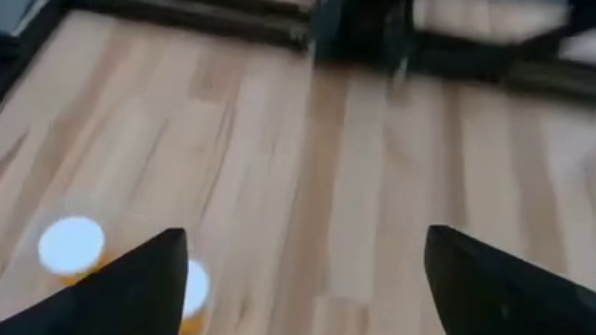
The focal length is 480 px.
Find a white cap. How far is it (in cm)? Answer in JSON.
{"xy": [73, 241], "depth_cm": 33.7}
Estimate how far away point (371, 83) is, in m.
0.560
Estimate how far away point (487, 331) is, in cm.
8.3
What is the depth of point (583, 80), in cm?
56.3
